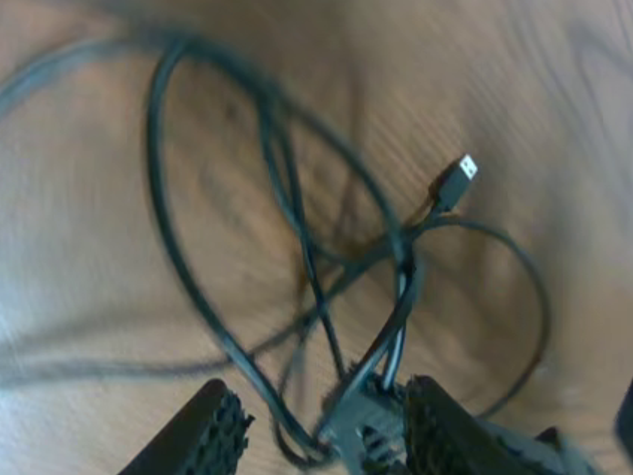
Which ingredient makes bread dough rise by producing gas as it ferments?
yeast

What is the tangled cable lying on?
The cable is lying on a brown, wood-like surface.

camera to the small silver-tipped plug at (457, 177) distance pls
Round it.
In camera coordinates, the small silver-tipped plug at (457, 177) has a depth of 29 centimeters.

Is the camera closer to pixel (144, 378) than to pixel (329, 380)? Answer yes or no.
Yes

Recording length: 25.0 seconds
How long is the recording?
The recording is 25.0 seconds long.

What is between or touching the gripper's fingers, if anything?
part of a dark cable

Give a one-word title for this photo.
Tangle

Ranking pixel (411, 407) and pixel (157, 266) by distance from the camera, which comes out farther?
Of pixel (411, 407) and pixel (157, 266), the camera is farther from pixel (157, 266).

